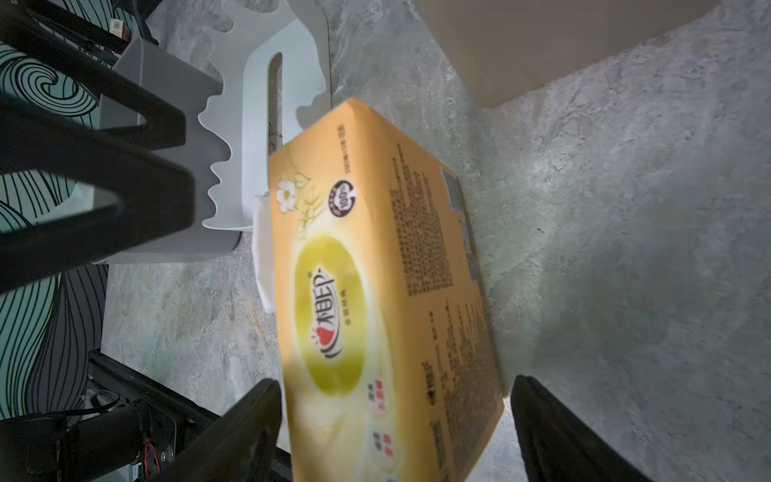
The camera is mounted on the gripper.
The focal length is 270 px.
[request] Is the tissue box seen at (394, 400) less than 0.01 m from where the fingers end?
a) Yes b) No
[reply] b
